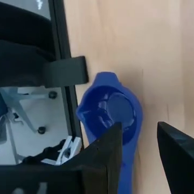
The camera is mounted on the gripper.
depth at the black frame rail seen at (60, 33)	18 cm
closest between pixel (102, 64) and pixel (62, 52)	Pixel (102, 64)
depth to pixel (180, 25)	11 cm
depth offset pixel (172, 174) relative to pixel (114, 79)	-5 cm
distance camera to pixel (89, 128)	15 cm
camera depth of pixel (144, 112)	14 cm
